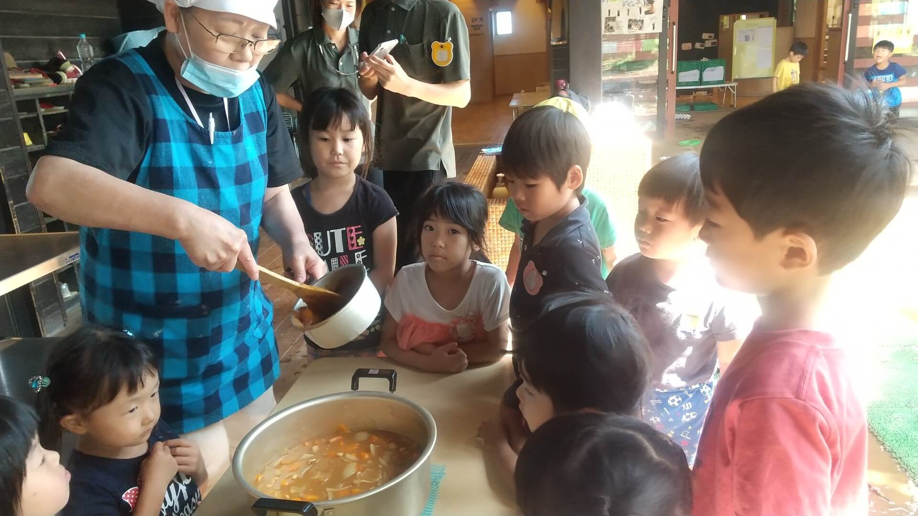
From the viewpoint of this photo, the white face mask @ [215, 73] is 4.5 ft away.
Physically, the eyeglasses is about 0.5 ft in length.
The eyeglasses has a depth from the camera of 4.5 ft.
